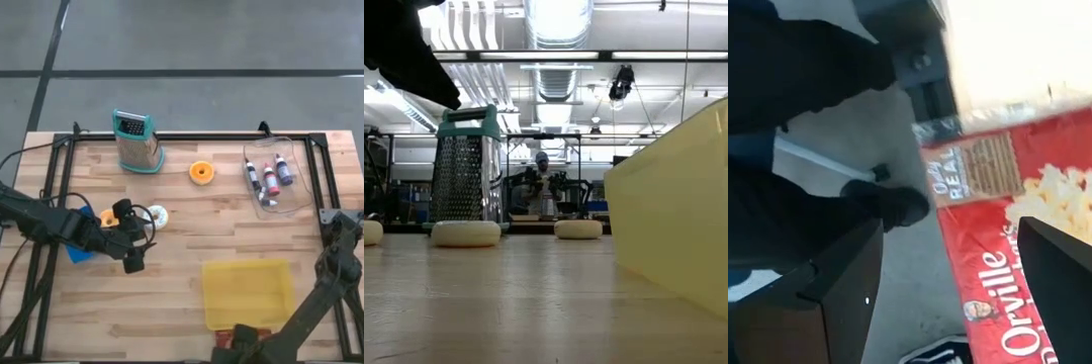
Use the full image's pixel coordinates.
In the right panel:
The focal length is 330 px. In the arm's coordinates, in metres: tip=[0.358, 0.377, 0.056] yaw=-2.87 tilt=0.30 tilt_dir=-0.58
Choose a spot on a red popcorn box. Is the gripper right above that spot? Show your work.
Red popcorn box: pixel (1061, 211)
Spot straight below the gripper: (969, 201)
Offset right in the image ≈ 0.044 m
Offset up in the image ≈ -0.003 m
Image right, in the arm's axes = (cos(yaw), sin(yaw)) = (cos(-2.87), sin(-2.87)) = (-0.963, -0.268)
Image up, in the arm's axes = (-sin(yaw), cos(yaw)) = (0.268, -0.963)
Move = offset right × image right + offset up × image up = 0.044 × (-0.963, -0.268) + (-0.003) × (0.268, -0.963) = (-0.043, -0.009) m
Goal = tip + move = (0.358, 0.377) + (-0.043, -0.009) = (0.315, 0.368) m
Distance to move = √((-0.043)² + (-0.009)²) = 0.044 m
Lined up (within 0.02 m)? 0.044 ≥ 0.02, so no
